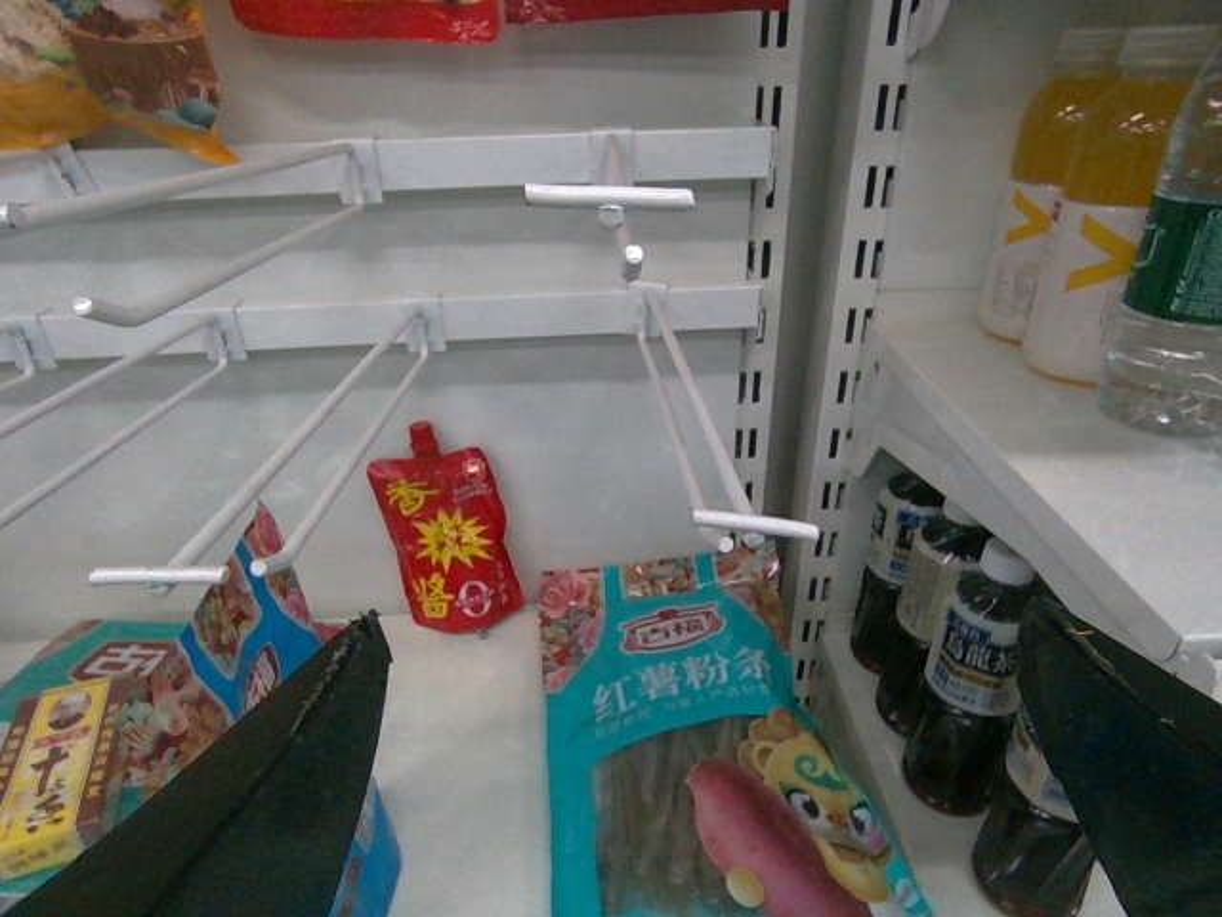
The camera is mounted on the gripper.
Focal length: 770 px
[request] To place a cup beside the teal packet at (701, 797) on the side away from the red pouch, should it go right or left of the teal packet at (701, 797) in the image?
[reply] right
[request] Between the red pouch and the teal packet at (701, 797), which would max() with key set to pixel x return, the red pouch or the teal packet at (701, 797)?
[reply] the teal packet
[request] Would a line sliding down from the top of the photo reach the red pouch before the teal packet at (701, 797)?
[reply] yes
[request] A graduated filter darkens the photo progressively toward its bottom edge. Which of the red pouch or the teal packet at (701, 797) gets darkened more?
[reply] the teal packet
